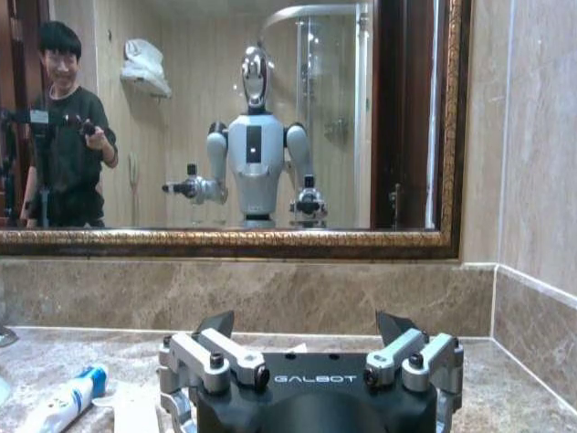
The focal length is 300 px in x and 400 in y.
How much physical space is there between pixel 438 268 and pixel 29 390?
782 millimetres

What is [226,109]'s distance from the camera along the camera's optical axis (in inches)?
119.47

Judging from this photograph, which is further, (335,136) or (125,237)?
(335,136)

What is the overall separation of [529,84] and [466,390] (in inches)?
17.13

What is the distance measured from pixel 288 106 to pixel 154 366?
2705mm

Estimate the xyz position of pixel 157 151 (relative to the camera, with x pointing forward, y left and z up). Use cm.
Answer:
(293.2, 128.9, 48.0)

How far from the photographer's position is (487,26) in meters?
0.615

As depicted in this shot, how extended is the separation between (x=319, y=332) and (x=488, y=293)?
0.369 metres

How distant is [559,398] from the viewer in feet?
1.516

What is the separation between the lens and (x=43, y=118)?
1.435m

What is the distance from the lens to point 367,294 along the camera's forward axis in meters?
0.648

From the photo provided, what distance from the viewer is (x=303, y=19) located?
2.295 meters

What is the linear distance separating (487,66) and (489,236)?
0.879 ft

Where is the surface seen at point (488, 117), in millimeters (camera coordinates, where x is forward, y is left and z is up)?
(622, -421, 156)

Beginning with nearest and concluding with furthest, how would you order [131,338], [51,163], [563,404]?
[563,404]
[131,338]
[51,163]

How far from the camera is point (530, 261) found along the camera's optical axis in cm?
54.5

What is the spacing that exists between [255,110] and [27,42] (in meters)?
1.696

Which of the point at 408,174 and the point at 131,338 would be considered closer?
the point at 131,338

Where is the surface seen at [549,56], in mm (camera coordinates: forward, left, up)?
(510, -448, 206)

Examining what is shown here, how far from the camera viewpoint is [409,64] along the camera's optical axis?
59.46 inches

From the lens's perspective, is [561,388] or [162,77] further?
[162,77]

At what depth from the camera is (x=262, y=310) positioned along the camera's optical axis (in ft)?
2.176

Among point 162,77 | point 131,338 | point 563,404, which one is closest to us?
point 563,404
